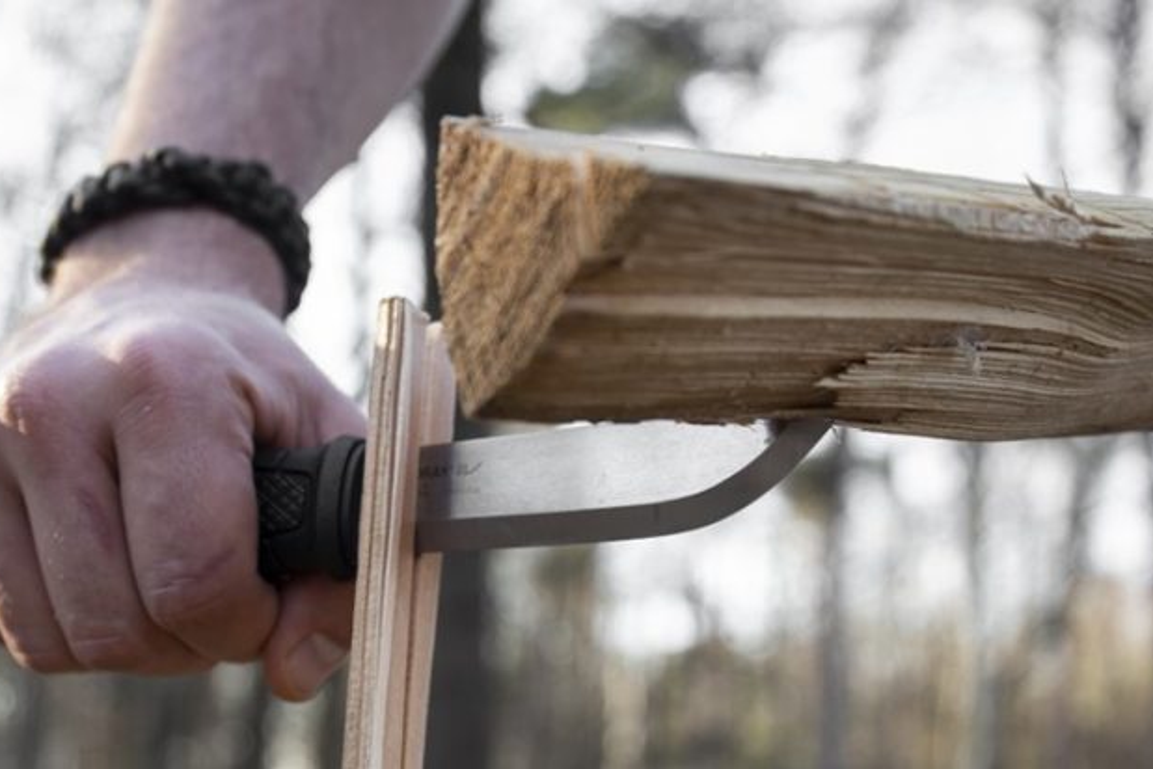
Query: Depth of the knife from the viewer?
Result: 20.8 inches
